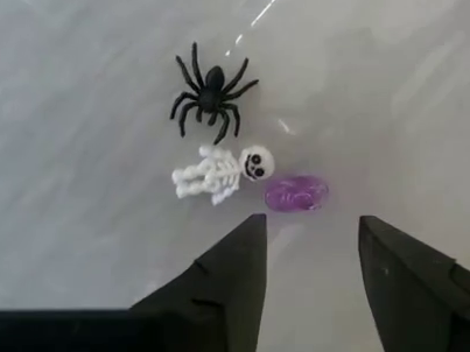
Before approaching the white skeleton at pixel (x=221, y=171), how far must I move horizontally and vertically to be lined up? I need it in inches. Number only. Use signs: + is right and down.

-1.2, -0.4

vertical distance from gripper axis to the black spider at pixel (x=209, y=88) (tool frame)? I need it in inches. Number only. Count down as positive.

-1.4

In this picture, the black spider at pixel (x=209, y=88) is left of the gripper or right?

left

camera to the black spider at pixel (x=209, y=88) distance pls
I need it in inches. Number only.

5.1

